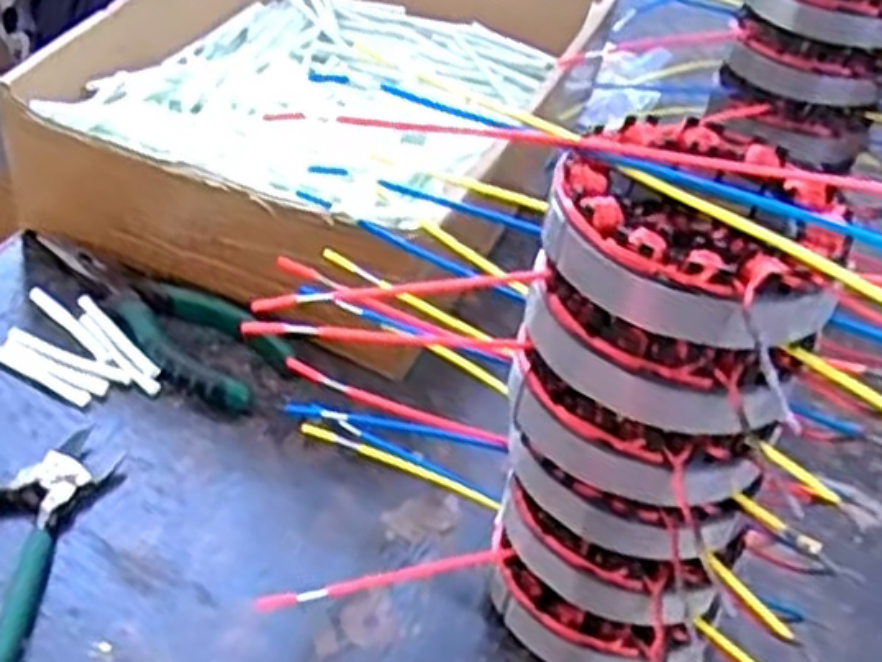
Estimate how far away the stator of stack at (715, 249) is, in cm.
33.3
